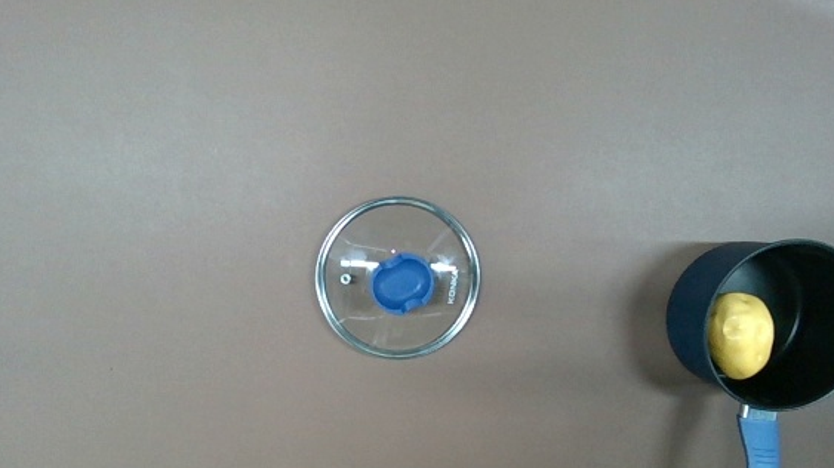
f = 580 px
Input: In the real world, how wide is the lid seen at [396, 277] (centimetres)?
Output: 17
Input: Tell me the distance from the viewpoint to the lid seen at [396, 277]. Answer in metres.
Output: 0.57
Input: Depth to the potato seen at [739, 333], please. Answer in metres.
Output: 0.56
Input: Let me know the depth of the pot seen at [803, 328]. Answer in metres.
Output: 0.61
